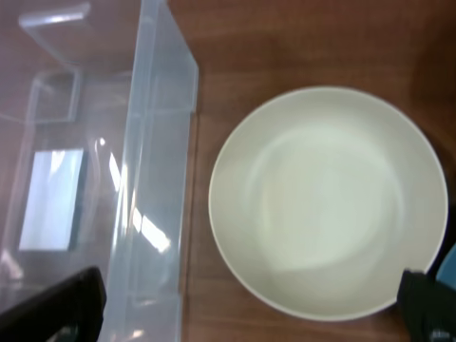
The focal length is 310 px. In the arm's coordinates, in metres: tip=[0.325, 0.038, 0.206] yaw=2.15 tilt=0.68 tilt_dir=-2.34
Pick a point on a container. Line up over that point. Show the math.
Container: pixel (77, 96)
Going straight down, the gripper lands at: (299, 254)
Offset right in the image ≈ -0.284 m
Offset up in the image ≈ 0.196 m
Image right, in the arm's axes = (cos(yaw), sin(yaw)) = (cos(2.15), sin(2.15)) = (-0.547, 0.837)
Image up, in the arm's axes = (-sin(yaw), cos(yaw)) = (-0.837, -0.547)
Move = offset right × image right + offset up × image up = -0.284 × (-0.547, 0.837) + 0.196 × (-0.837, -0.547) = (-0.009, -0.345) m
Target = tip + move = (0.325, 0.038) + (-0.009, -0.345) = (0.316, -0.307) m
Length of the move = √((-0.009)² + (-0.345)²) = 0.345 m
Lined up already (within 0.02 m)? 0.345 ≥ 0.02, so no
